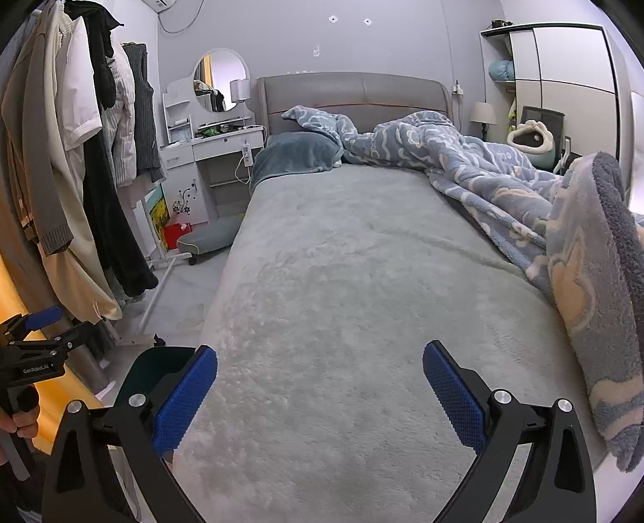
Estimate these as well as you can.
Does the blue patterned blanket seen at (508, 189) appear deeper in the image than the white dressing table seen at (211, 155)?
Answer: No.
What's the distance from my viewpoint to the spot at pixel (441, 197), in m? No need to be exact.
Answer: Its depth is about 0.64 m.
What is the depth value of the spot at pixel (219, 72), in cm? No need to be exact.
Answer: Maybe 144 cm.
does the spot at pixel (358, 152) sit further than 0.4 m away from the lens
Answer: Yes.
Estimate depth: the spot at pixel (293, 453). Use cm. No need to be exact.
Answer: The camera is 14 cm from the spot at pixel (293, 453).
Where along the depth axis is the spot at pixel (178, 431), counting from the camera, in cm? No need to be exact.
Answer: Maybe 6 cm.
